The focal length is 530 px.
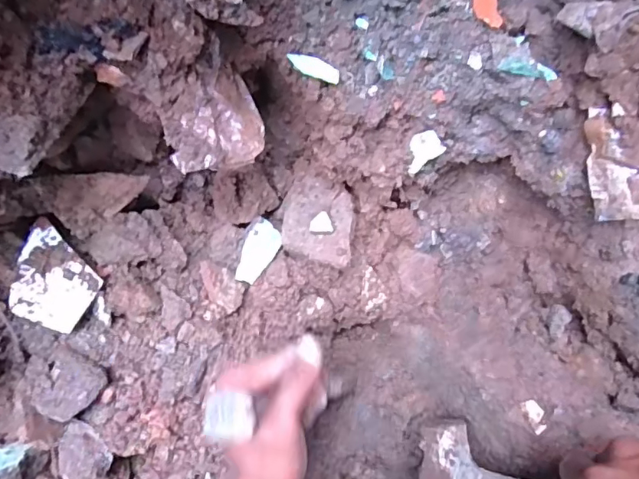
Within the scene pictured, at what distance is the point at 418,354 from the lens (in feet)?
1.657

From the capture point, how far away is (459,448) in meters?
0.435

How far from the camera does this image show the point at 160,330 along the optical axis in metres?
0.442

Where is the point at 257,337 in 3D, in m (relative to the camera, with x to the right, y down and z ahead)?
(-0.056, 0.089, 0.477)

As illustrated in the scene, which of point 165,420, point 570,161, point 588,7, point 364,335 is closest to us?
point 588,7

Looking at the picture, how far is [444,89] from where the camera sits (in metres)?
0.408

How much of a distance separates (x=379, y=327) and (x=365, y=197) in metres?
0.143

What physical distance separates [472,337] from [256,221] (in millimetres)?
215

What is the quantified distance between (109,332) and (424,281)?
271 millimetres

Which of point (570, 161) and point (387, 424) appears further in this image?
point (387, 424)

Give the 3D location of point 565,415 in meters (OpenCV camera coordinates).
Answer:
(0.199, 0.143, 0.424)

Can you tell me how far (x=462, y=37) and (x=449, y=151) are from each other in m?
0.090

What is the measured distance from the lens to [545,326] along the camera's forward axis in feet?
1.493

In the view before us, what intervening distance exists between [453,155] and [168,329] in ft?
0.910

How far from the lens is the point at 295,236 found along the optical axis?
1.513ft

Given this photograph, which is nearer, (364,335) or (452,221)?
(452,221)

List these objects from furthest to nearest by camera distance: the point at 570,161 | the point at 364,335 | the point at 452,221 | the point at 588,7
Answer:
1. the point at 364,335
2. the point at 452,221
3. the point at 570,161
4. the point at 588,7

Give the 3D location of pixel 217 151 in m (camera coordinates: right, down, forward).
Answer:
(-0.069, -0.061, 0.361)

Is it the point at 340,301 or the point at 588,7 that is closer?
the point at 588,7

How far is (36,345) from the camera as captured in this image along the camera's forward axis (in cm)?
41.8

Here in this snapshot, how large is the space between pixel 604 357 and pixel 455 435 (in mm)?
135

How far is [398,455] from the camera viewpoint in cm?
50.6

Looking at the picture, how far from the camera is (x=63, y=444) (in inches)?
16.28
